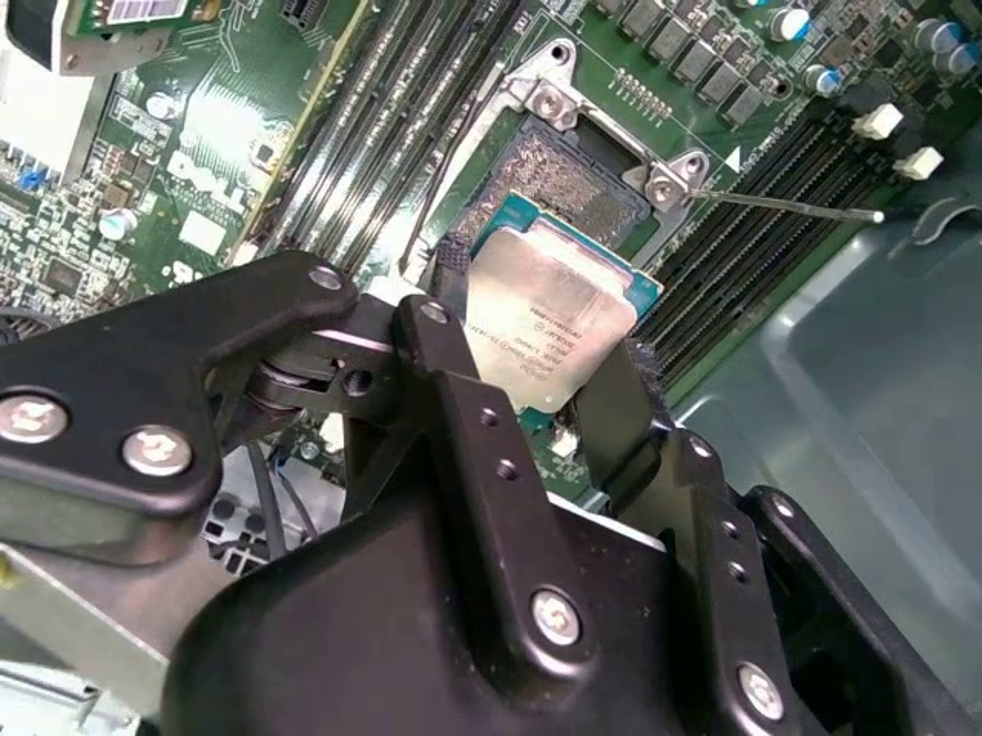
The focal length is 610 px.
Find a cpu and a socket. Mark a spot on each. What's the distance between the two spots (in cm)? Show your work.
Cpu: at (553, 315), depth ≈ 14.6 cm
Socket: at (563, 170), depth ≈ 19.6 cm
Gap in the image plane ≈ 5.2 cm
Depth gap = 19.6 - 14.6 = 5.0 cm
Straight-line distance = sqrt(gap in the image plane^2 + depth gap^2) = sqrt(5.2^2 + 5.0^2) = 7.2 cm
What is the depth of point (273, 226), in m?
0.205
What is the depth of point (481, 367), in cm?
15.3
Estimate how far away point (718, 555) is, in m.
0.086
